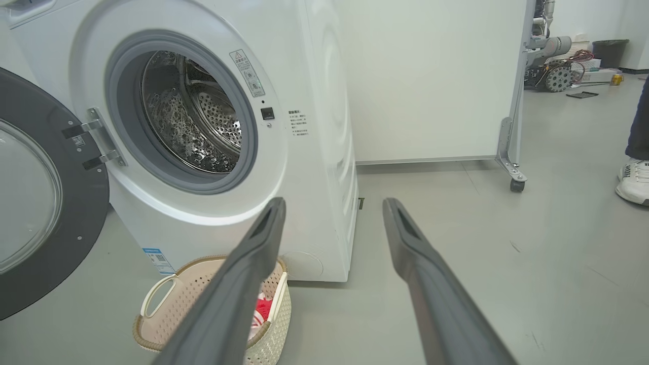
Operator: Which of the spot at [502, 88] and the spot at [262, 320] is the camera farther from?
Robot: the spot at [502, 88]
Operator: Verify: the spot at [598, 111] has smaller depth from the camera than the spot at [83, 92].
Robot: no
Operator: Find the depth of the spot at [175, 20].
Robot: 38.5 centimetres
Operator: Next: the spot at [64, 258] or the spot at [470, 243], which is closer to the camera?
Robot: the spot at [64, 258]
